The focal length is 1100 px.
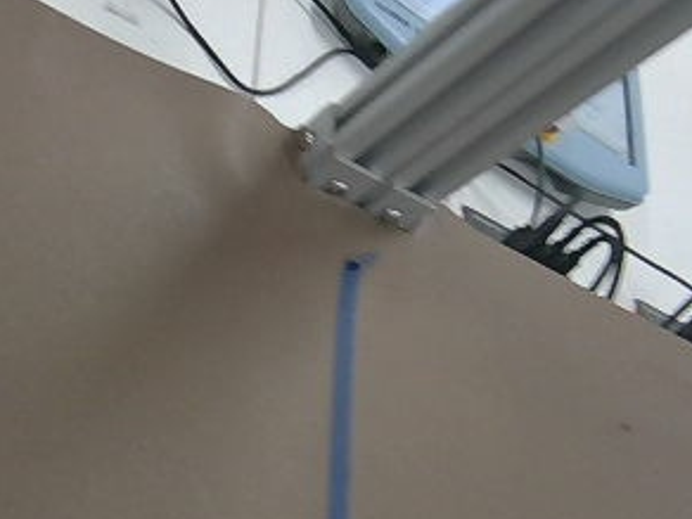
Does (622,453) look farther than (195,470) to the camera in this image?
Yes

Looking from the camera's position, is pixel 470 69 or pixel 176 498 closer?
pixel 176 498

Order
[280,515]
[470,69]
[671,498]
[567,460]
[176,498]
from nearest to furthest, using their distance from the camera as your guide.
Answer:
[176,498]
[280,515]
[470,69]
[567,460]
[671,498]

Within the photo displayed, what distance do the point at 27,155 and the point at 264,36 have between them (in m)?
0.32

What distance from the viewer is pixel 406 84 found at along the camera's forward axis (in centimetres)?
44.2

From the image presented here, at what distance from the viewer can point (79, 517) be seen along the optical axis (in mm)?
334

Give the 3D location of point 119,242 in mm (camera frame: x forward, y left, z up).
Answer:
(398, 83, 6)

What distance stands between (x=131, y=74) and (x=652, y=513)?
0.30 m

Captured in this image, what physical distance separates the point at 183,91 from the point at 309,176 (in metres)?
0.07

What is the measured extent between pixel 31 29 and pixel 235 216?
0.353ft

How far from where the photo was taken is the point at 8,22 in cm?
41.8

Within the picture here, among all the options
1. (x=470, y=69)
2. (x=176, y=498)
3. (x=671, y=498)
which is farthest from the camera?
(x=671, y=498)

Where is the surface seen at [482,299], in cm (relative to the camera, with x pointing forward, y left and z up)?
(51.1, -6.2, -1.9)

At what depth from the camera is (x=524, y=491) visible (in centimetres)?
46.7

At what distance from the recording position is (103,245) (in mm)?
393

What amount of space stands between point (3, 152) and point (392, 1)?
418 mm

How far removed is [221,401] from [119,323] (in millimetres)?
46

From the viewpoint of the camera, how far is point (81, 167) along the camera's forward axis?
0.41 m

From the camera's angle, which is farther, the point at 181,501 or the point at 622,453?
the point at 622,453

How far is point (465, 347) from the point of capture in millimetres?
489

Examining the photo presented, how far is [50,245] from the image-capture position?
378 millimetres

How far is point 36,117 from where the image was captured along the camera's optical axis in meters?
0.40

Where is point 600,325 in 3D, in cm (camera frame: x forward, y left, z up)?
(56.3, -12.7, -3.3)
